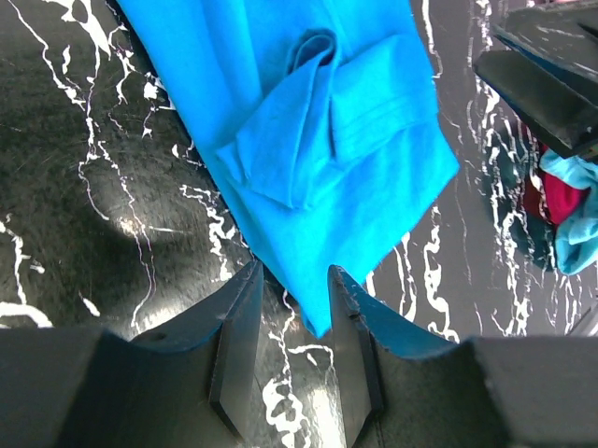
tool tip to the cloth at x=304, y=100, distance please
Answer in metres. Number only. 0.09
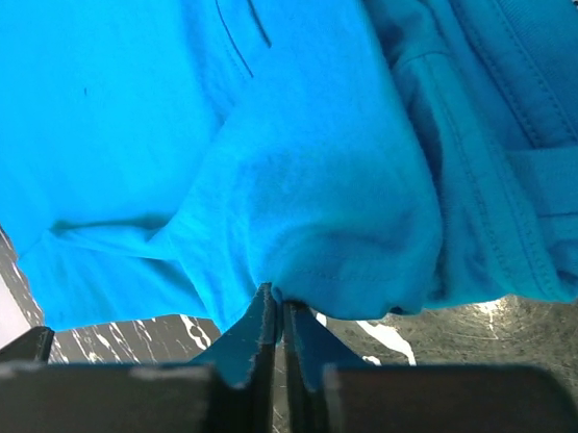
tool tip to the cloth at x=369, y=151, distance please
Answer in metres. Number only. 0.06
